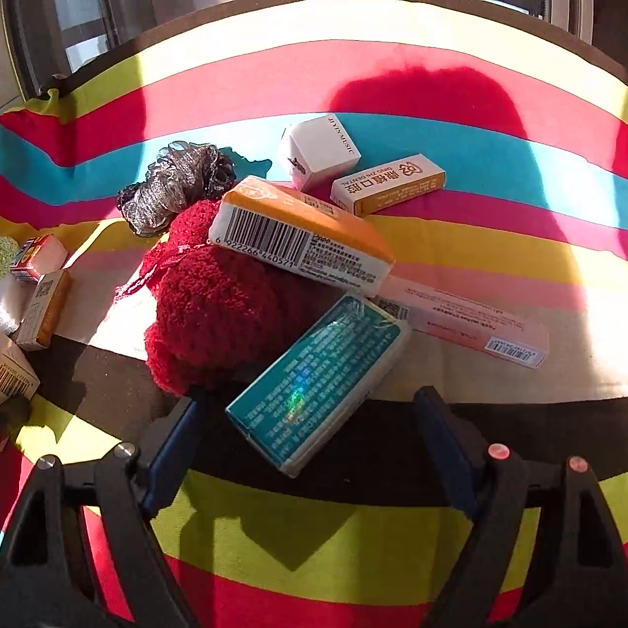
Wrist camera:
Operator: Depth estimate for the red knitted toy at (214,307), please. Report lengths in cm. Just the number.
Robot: 10.1
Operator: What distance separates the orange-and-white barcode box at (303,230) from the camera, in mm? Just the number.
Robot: 112
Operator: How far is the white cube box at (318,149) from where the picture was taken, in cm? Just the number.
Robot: 18.4
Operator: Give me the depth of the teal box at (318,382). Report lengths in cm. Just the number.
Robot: 9.8
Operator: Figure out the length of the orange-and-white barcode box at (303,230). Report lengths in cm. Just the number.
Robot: 7.2
